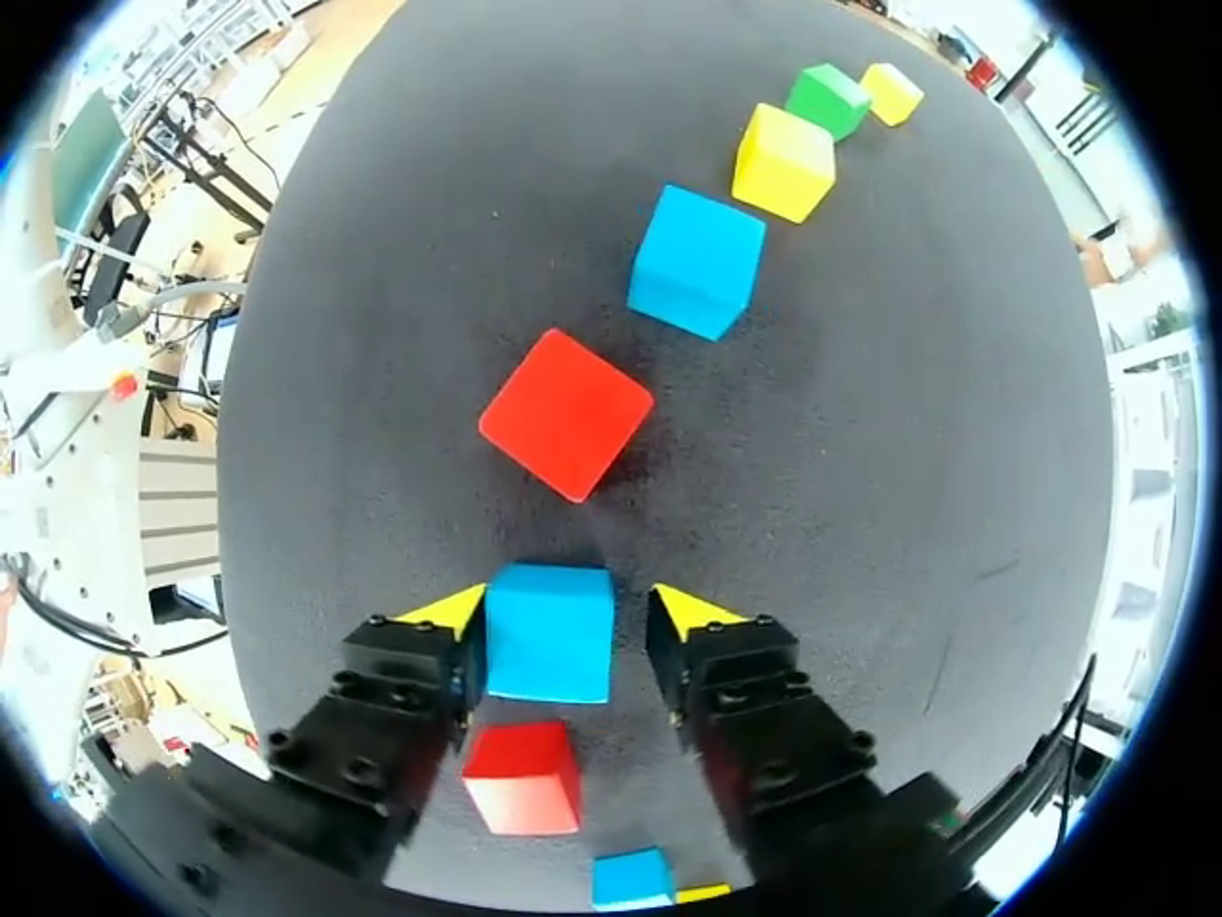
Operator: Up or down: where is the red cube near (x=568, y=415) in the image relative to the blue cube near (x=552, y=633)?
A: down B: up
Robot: B: up
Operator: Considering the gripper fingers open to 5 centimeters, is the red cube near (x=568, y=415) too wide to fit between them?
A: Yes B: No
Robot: B: No
